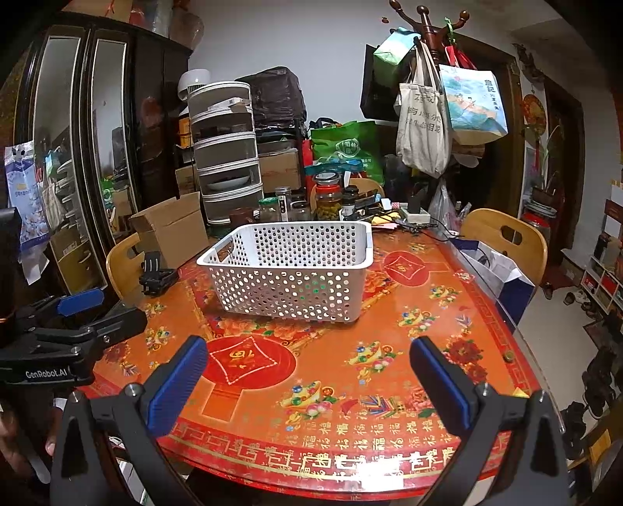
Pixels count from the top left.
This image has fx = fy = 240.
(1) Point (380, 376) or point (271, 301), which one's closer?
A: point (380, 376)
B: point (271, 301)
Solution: A
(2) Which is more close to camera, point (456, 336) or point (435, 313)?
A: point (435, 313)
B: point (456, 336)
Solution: B
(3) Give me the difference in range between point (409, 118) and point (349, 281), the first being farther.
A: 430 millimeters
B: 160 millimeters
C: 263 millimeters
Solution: A
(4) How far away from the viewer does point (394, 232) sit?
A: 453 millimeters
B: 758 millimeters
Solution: B
